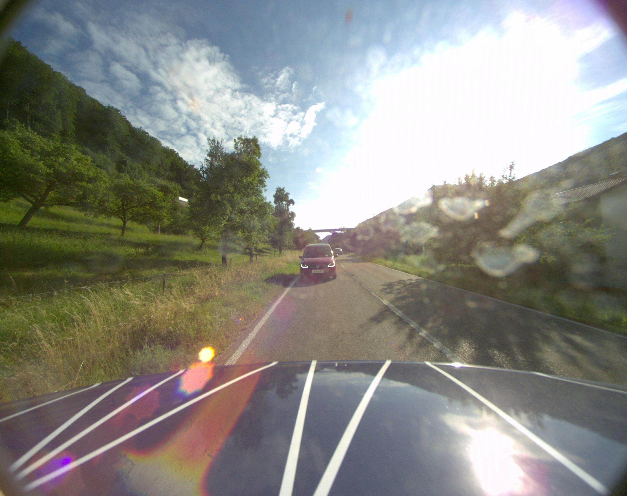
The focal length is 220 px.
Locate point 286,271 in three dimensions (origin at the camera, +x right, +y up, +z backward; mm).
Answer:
(-1798, -1324, -14037)

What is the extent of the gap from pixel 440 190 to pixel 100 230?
26879 mm

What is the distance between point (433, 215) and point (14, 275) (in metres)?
19.3

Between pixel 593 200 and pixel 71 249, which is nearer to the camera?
pixel 71 249

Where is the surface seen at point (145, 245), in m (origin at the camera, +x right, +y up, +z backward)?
(-12.50, 0.37, -16.21)

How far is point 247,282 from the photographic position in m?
9.60

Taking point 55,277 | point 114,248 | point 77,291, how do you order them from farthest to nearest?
point 114,248
point 55,277
point 77,291

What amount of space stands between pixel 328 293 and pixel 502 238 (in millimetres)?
8649

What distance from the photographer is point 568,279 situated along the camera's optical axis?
11.6 metres

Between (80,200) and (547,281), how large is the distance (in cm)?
3292

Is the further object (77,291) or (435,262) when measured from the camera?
(435,262)

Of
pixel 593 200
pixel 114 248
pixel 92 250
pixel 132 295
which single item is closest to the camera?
pixel 132 295

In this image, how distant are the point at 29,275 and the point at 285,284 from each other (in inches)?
388

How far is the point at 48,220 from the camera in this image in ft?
64.9

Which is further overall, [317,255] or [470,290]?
[317,255]

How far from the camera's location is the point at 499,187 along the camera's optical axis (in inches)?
437

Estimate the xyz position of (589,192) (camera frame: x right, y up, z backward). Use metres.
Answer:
(26.15, 5.47, -20.94)

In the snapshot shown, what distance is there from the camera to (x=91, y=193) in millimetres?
14222

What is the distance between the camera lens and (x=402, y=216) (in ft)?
105

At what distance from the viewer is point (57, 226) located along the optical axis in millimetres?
18811

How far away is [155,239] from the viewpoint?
19.8 m

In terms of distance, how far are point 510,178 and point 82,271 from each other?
21094 millimetres

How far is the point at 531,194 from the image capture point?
1109 cm
